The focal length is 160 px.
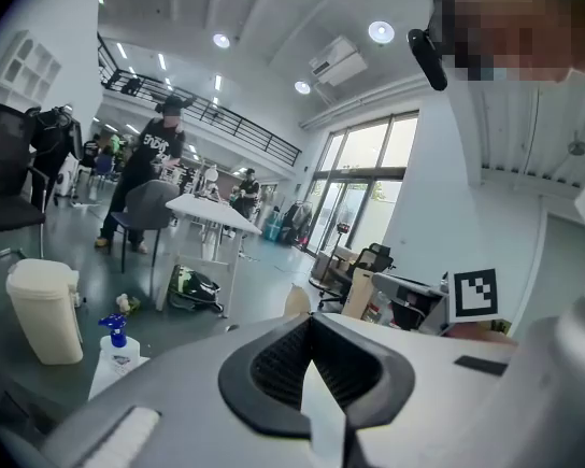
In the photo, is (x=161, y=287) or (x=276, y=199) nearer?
(x=161, y=287)

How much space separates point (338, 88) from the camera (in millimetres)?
3978

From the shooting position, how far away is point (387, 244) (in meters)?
2.55

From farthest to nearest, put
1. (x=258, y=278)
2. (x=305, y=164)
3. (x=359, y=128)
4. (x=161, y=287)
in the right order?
(x=305, y=164) → (x=359, y=128) → (x=258, y=278) → (x=161, y=287)

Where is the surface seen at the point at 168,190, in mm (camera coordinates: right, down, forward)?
(-975, -333, 1100)

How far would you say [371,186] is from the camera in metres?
3.38

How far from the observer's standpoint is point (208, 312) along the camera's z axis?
3.686 feet

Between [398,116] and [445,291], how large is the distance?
15.850 feet

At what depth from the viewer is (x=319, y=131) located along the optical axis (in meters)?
5.35

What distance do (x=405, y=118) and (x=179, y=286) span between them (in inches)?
199.29

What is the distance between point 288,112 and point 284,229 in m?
4.54

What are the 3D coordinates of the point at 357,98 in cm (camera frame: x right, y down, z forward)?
(168.4, -368.5, 342.3)

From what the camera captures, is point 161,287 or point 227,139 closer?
point 161,287

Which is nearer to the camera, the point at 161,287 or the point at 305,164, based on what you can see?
the point at 161,287

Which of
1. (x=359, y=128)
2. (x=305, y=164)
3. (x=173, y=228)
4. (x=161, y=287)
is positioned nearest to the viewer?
(x=161, y=287)

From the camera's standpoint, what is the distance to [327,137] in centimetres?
518.2

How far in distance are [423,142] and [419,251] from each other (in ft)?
6.78

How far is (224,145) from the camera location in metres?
4.78

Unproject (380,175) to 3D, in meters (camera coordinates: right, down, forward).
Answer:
(1.928, -1.303, 3.196)

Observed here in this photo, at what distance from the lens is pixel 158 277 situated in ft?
4.08

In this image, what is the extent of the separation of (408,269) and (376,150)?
9.826 feet

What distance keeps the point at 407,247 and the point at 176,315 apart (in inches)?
116.52

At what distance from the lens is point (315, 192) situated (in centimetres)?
513.2
